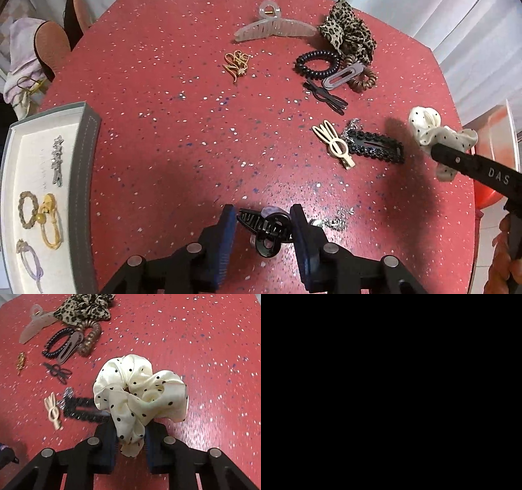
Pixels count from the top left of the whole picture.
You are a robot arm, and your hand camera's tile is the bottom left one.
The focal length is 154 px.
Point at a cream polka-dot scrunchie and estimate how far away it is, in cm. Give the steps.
Location: (139, 387)
Edges: (111, 416), (171, 371)
Apparent size = √((171 - 111)² + (416 - 371)²) = 75 px
True size ≈ 5.3 cm
Depth = focal length · true size / apparent size = 154 · 5.3 / 75 = 10.9 cm
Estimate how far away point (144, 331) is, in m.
0.20
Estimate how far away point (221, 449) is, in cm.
13.4
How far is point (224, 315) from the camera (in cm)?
18.5
